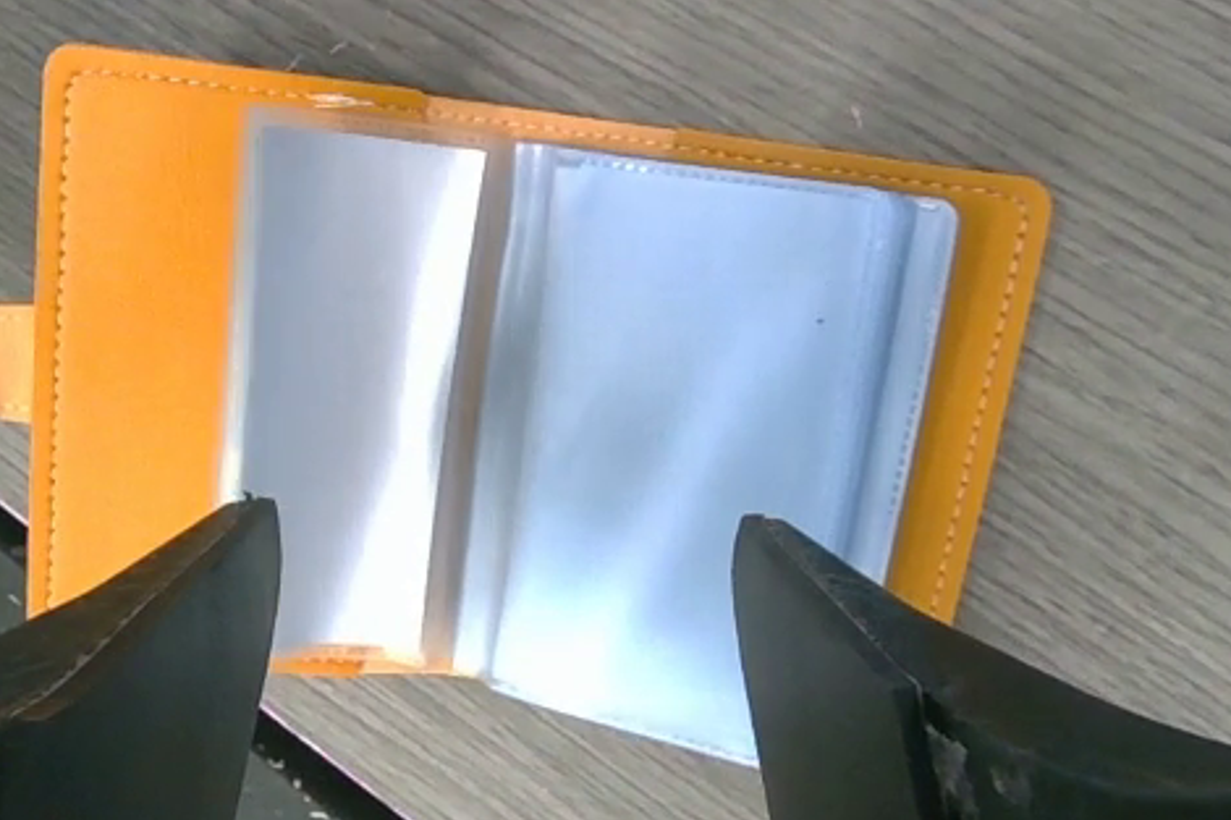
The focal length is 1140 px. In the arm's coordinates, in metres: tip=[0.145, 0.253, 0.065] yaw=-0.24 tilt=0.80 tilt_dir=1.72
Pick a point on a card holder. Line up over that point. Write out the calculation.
Card holder: pixel (711, 381)
Where the gripper would land: (567, 489)
Error right in the image: about 0.022 m
Error up in the image: about 0.018 m
Image right, in the arm's axes = (cos(yaw), sin(yaw)) = (cos(-0.24), sin(-0.24)) = (0.971, -0.238)
Image up, in the arm's axes = (-sin(yaw), cos(yaw)) = (0.238, 0.971)
Move = error right * image right + error up * image up = 0.022 * (0.971, -0.238) + 0.018 * (0.238, 0.971) = (0.026, 0.012) m
Target = tip + move = (0.145, 0.253) + (0.026, 0.012) = (0.171, 0.265) m
Distance to move = sqrt(0.026^2 + 0.012^2) = 0.029 m
Lined up before moving (within 0.02 m)? 0.029 >= 0.02, so no
